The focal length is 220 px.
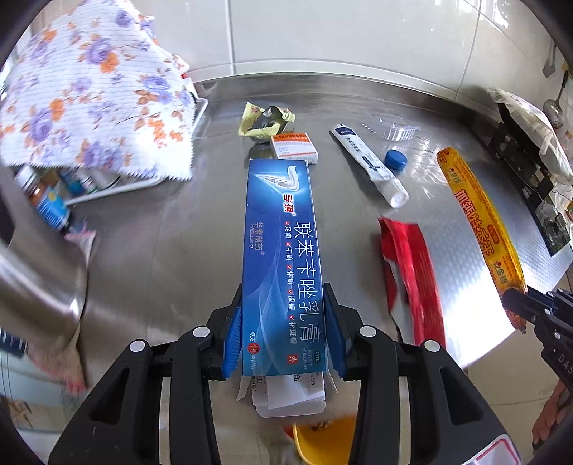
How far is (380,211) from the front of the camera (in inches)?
8.73

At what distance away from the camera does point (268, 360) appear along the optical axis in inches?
3.22

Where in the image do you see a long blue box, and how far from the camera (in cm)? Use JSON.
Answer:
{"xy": [281, 250], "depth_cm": 10.9}

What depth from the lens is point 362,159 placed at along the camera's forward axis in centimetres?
24.8

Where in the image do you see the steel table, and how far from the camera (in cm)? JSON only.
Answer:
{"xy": [161, 250], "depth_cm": 19.4}

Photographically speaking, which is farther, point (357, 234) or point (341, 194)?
point (341, 194)

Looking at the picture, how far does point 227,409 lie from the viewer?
12.2 centimetres

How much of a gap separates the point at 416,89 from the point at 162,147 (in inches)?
21.85

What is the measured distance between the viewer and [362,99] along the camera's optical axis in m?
0.401

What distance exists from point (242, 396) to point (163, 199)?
0.221 metres

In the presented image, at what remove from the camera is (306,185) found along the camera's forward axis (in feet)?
0.435

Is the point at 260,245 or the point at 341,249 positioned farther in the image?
the point at 341,249

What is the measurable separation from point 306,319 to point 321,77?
1.523 ft

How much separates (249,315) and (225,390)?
0.096 meters

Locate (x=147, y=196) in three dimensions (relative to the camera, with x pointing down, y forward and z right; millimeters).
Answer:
(-49, 234, -172)

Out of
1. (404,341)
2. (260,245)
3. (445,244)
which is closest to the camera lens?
(260,245)

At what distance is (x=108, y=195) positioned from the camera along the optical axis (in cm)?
23.3

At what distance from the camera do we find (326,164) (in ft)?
0.859

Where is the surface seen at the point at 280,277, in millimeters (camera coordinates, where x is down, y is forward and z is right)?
(20, 102, -2)
